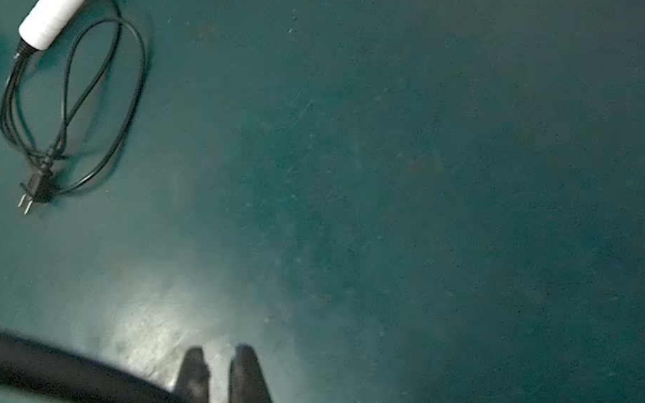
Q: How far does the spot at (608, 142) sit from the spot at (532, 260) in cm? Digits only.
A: 6.1
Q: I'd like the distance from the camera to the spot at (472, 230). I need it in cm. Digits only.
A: 26.5
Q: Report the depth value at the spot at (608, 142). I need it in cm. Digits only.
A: 25.3
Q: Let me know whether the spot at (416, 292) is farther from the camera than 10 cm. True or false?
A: true
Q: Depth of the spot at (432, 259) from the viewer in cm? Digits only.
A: 26.8
